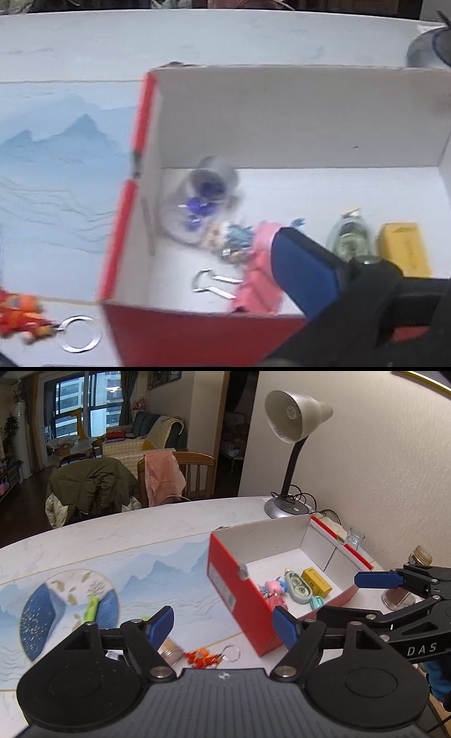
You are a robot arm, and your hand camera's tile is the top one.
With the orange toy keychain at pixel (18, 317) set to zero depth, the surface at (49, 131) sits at 16.5 cm.
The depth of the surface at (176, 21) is 66.8 cm.
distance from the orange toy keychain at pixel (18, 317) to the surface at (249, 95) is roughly 26.0 cm
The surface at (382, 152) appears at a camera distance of 45.1 cm.
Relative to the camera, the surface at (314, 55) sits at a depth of 61.0 cm.
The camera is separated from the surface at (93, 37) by 63.9 cm.
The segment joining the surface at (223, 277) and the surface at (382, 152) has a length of 19.6 cm.
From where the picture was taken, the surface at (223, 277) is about 38.0 cm away.
